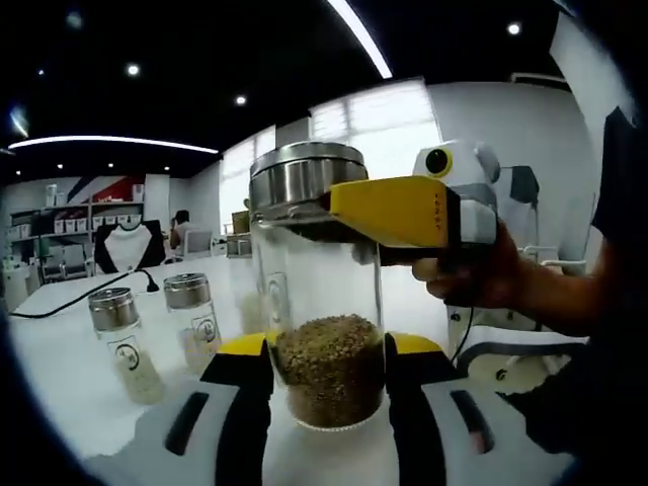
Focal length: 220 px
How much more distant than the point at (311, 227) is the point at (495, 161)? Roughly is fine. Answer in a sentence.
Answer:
The extra depth of the point at (495, 161) over the point at (311, 227) is 6 centimetres.
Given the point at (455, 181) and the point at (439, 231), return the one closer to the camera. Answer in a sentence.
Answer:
Measured from the camera, the closer of the point at (455, 181) and the point at (439, 231) is the point at (439, 231).
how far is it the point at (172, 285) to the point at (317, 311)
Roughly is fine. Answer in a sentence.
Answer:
The distance from the point at (172, 285) to the point at (317, 311) is 14 centimetres.
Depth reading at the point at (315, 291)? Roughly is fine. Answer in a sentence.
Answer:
From where the picture was taken, the point at (315, 291) is about 8 centimetres away.
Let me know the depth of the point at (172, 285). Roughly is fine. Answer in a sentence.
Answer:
The point at (172, 285) appears at a camera distance of 14 centimetres.
